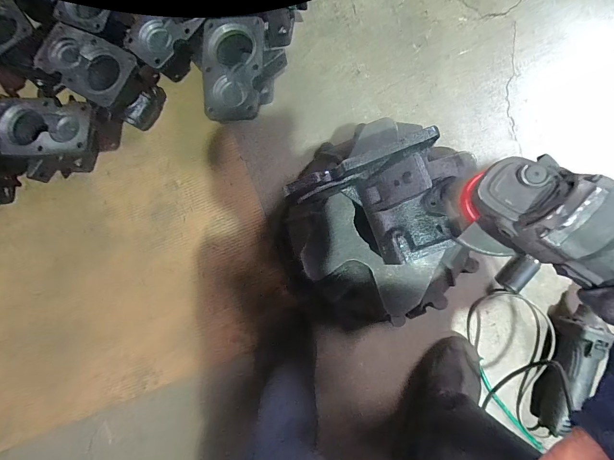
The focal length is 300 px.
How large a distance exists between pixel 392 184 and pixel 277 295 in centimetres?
37.2

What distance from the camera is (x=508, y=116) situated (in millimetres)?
607

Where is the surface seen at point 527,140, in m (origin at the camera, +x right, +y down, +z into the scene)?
(0.438, -0.178, 0.597)

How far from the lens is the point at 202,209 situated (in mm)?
636

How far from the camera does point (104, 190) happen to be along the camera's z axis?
0.660 metres

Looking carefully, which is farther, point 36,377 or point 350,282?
point 36,377

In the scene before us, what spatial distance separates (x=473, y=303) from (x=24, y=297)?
927 millimetres

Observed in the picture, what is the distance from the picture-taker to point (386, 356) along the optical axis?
58.8cm

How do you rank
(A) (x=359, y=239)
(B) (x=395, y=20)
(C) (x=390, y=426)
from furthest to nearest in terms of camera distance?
(B) (x=395, y=20) → (C) (x=390, y=426) → (A) (x=359, y=239)

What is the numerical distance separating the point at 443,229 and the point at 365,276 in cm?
15.6

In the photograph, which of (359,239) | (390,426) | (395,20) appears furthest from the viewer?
(395,20)

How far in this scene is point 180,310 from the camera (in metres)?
0.625

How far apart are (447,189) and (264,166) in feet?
1.356

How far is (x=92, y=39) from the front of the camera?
0.552 m

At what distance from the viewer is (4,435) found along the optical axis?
0.640m

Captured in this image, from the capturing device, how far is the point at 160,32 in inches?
21.78

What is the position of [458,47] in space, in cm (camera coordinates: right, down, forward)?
(31.7, -38.3, 63.0)

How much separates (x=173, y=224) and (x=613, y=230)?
2.154 ft

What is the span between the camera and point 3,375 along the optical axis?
0.633 meters

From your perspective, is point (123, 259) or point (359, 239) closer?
point (359, 239)

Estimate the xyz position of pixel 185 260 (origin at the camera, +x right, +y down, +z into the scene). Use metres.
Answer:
(-0.252, 0.063, 0.624)

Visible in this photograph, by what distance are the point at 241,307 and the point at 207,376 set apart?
0.495ft

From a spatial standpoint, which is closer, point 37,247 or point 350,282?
point 350,282
